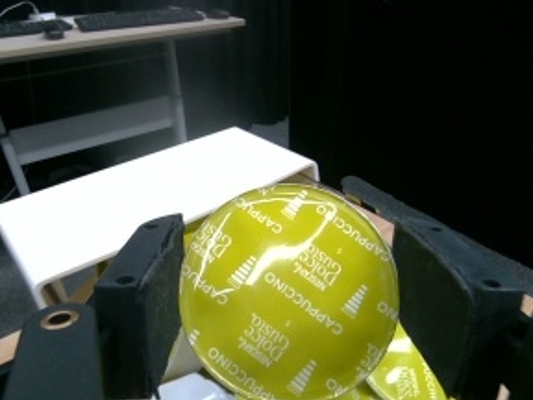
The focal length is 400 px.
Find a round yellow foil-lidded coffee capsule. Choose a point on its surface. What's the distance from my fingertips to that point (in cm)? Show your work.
Where the fingertips would meet: pixel (282, 249), depth: about 11.4 cm
Round yellow foil-lidded coffee capsule: pixel (289, 276), depth: about 8.4 cm
Forward = object depth - fingertip depth = 8.4 - 11.4 = -3.0 cm
Right of the fingertips: about -0.1 cm
Down from the fingertips: about 0.4 cm
Distance = sqrt(forward^2 + right^2 + down^2) = sqrt((-3.0)^2 + (-0.1)^2 + 0.4^2) = 3.0 cm
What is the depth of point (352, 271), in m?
0.085
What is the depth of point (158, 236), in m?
0.088
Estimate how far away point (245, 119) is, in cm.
239.4
